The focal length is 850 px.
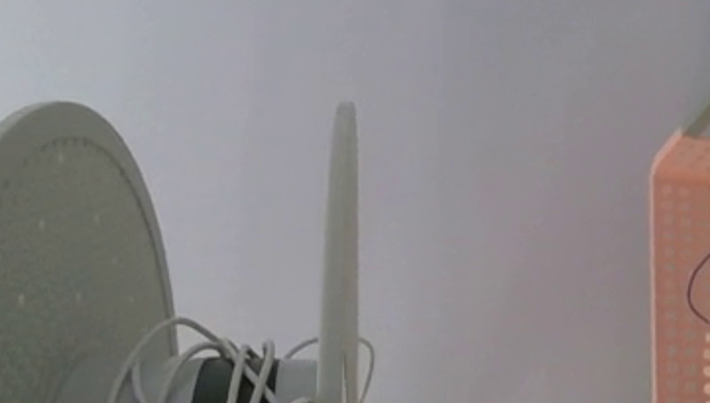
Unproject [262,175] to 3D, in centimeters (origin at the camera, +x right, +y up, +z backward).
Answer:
(-8.9, 2.3, -83.2)

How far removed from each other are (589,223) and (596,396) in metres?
0.17

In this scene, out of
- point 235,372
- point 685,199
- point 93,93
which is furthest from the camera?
point 93,93

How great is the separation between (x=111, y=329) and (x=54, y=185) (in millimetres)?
40

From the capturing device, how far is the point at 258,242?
83.1 cm

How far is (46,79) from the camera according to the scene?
82.7cm

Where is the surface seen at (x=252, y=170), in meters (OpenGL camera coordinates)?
(-0.099, 0.029, -0.832)

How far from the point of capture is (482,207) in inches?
33.03

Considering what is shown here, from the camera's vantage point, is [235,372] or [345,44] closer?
[235,372]

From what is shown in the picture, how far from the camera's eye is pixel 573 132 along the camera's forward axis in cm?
84.3

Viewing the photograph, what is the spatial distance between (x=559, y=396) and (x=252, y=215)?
355mm

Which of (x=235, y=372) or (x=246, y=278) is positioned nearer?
(x=235, y=372)

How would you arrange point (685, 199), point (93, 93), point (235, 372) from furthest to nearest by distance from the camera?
point (93, 93) > point (685, 199) > point (235, 372)

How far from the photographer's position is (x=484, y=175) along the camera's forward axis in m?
0.84

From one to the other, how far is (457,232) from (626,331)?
0.650 feet

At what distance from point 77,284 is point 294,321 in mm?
654

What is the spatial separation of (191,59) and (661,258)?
0.47m

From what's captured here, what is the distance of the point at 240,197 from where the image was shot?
0.83 m

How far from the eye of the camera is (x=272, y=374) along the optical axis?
0.18m

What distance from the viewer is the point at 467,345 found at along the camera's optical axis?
0.84 m

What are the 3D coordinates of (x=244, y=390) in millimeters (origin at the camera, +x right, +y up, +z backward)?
(-24, -41, -180)

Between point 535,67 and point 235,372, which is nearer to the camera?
point 235,372

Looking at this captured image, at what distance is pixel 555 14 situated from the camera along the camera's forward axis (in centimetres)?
84.3
